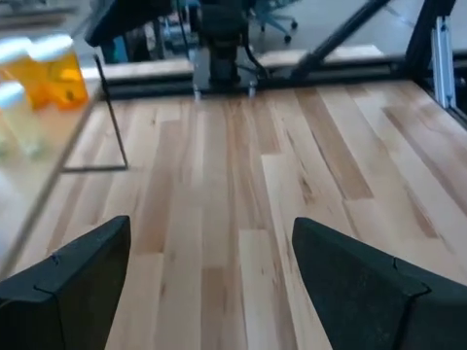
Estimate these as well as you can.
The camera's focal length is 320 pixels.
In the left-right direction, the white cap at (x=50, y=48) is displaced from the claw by 6 in left.
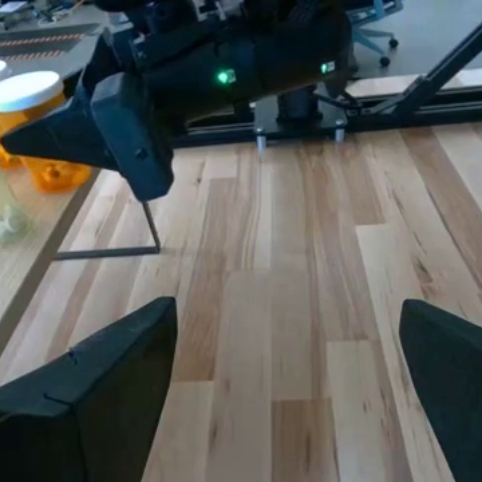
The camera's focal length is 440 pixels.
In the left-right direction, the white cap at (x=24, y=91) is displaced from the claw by 6 in left.
